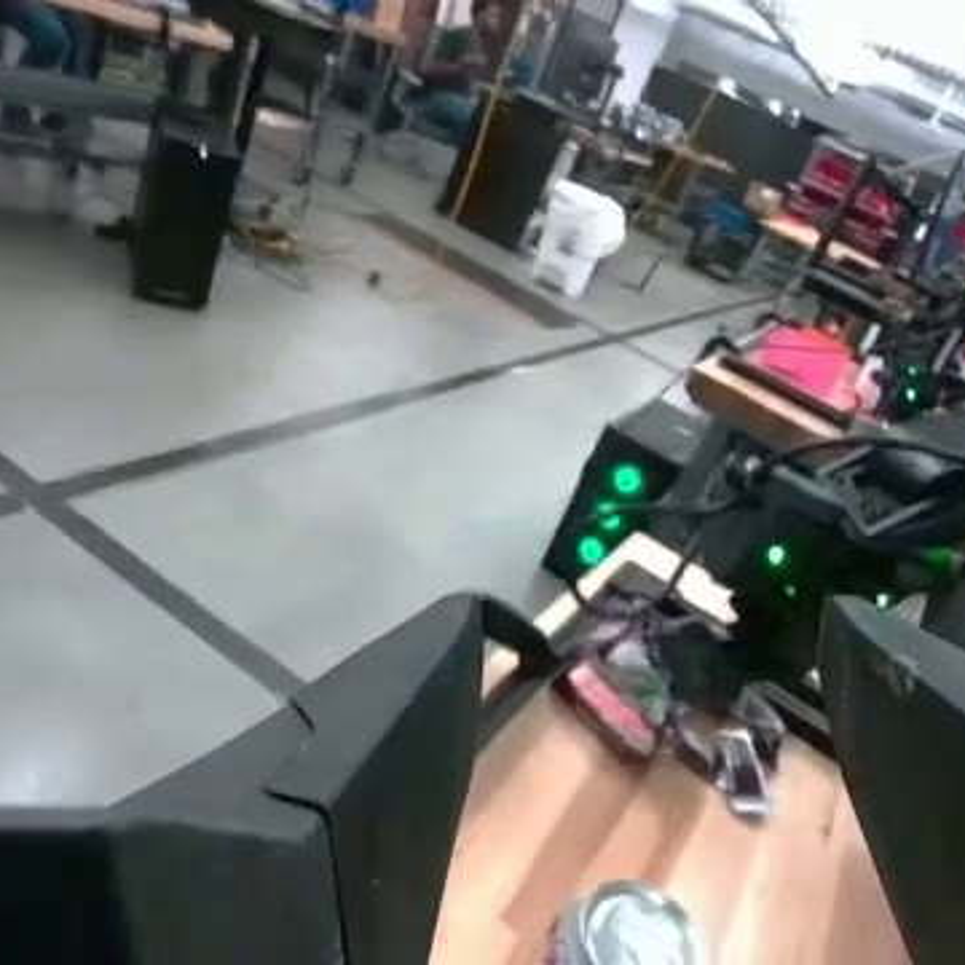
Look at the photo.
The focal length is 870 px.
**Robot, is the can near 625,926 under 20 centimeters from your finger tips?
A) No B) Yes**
A)

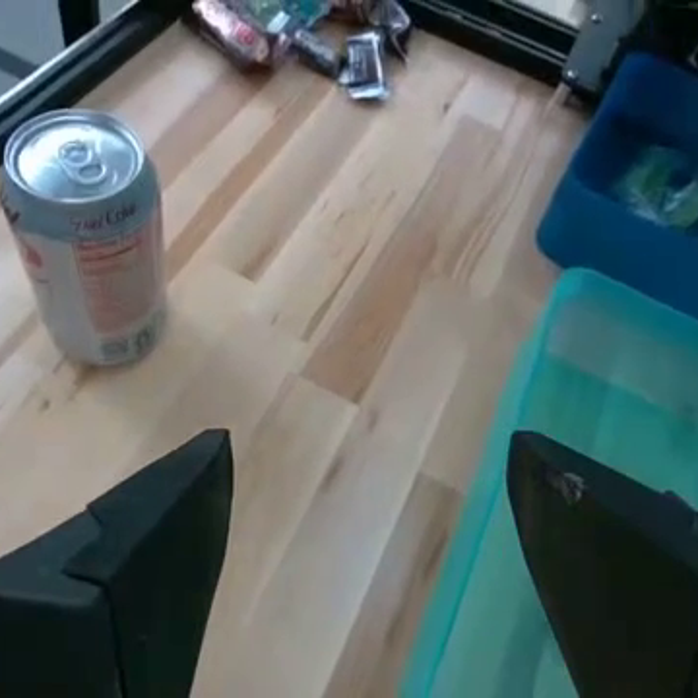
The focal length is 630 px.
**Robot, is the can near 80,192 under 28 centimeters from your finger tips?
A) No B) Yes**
B)

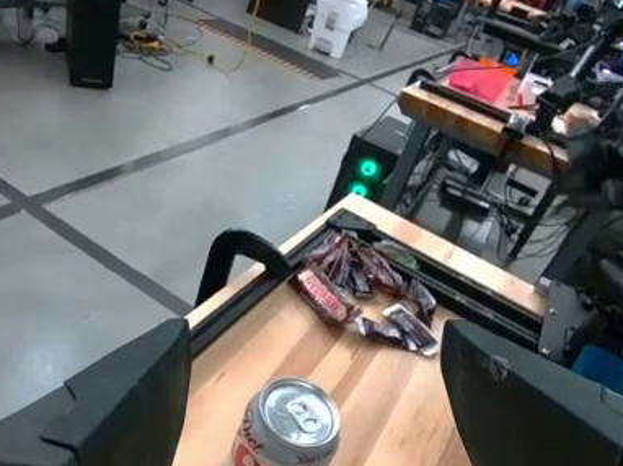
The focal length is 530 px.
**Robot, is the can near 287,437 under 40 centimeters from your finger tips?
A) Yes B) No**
A)

